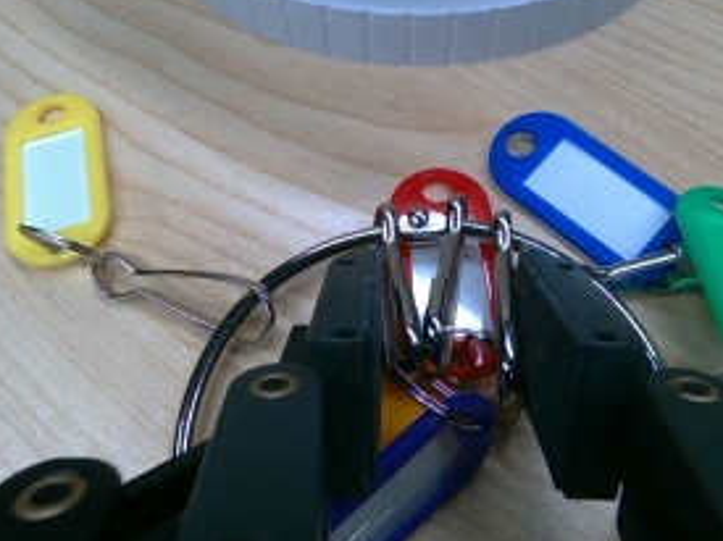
### What is the maximum extent of the blue tag located at <569, 179>? A rough figure will do. Tell me briefly.
43mm, roughly.

### Estimate the yellow tag located at <53, 185>'s real width, not how big it looks in the image. A rough figure will do. Tell me briefly.
Best guess: 22mm.

